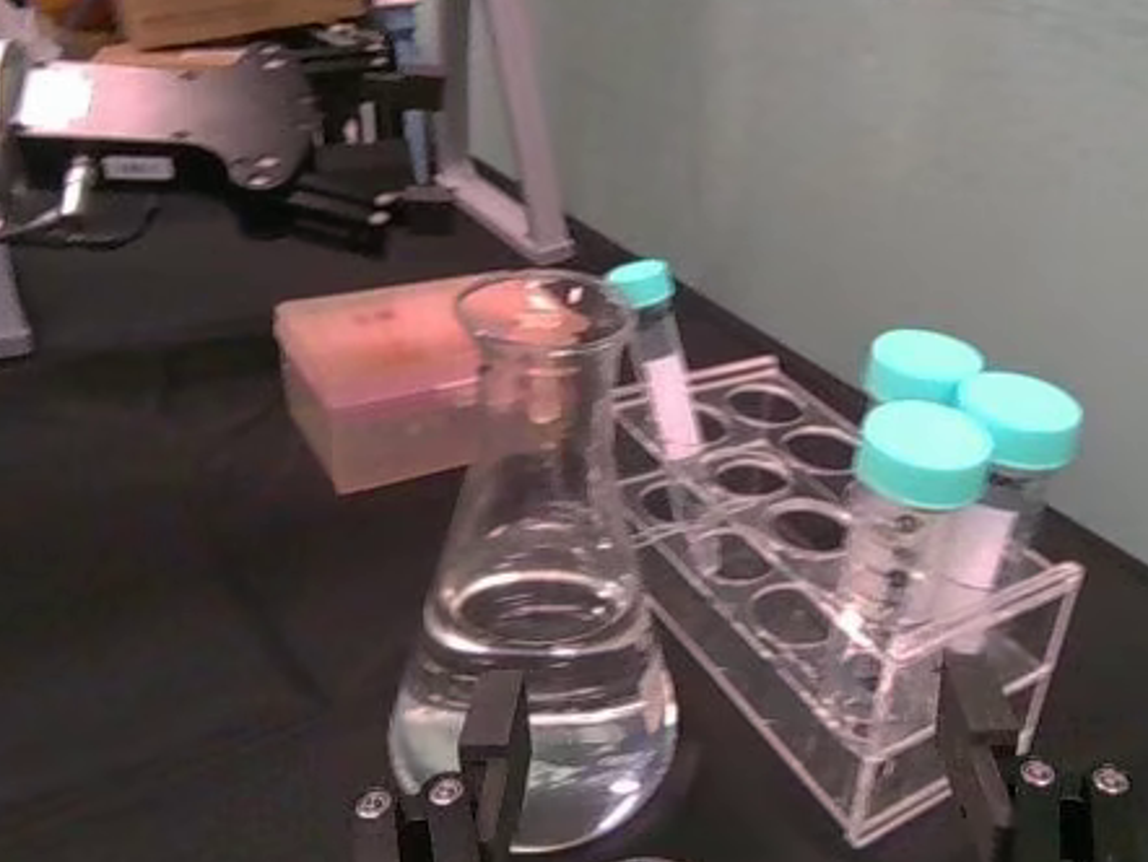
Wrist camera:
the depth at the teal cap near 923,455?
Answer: From where the picture was taken, the teal cap near 923,455 is about 26.0 centimetres away.
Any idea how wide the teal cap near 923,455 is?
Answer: The real-world width of the teal cap near 923,455 is close to 3.2 centimetres.
